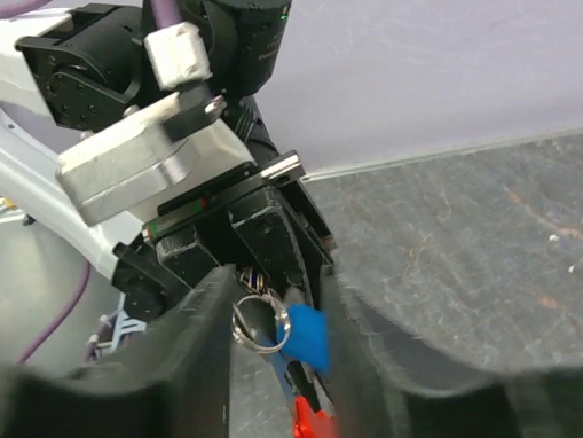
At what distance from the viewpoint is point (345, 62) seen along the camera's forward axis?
68.4cm

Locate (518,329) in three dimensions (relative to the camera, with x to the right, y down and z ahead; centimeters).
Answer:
(22.3, 10.9, 48.8)

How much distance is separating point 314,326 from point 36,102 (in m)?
0.228

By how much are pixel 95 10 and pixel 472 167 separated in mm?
529

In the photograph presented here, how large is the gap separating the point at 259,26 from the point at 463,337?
1.250 ft

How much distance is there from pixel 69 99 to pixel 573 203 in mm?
568

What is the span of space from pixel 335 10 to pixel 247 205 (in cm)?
50.4

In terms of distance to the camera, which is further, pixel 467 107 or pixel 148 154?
pixel 467 107

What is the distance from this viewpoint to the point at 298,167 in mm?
221

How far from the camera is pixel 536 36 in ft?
2.252

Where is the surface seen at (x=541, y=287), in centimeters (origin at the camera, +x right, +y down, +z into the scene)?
(26.1, 7.1, 52.0)

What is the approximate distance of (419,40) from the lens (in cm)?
67.4

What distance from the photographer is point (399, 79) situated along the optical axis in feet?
2.330

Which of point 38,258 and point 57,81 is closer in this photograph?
point 57,81

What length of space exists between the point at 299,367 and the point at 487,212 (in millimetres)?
449

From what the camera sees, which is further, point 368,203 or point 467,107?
point 467,107

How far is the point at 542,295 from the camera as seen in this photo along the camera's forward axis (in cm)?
51.3

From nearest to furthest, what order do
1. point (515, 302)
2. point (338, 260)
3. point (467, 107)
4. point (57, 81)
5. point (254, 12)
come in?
1. point (254, 12)
2. point (57, 81)
3. point (515, 302)
4. point (338, 260)
5. point (467, 107)

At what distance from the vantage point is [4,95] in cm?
32.6

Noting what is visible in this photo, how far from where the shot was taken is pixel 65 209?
423mm

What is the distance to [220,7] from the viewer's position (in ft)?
0.717

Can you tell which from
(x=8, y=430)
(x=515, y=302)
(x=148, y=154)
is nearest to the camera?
(x=8, y=430)

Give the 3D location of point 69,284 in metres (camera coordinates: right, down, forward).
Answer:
(-0.280, 0.083, 0.617)
